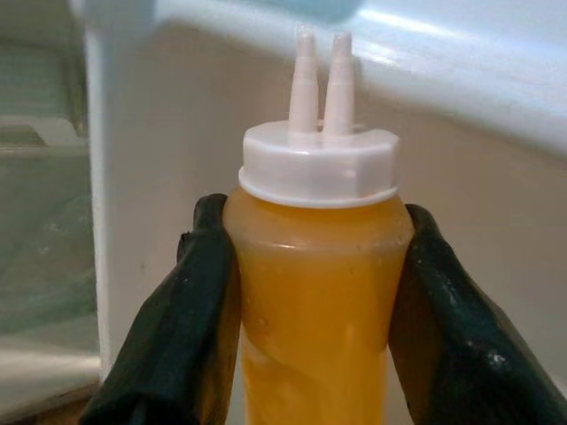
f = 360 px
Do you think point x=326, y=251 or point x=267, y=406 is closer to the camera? point x=326, y=251
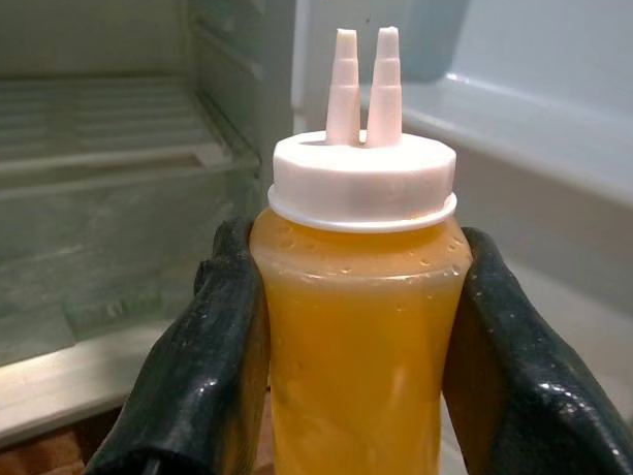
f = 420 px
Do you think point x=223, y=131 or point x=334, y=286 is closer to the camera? point x=334, y=286
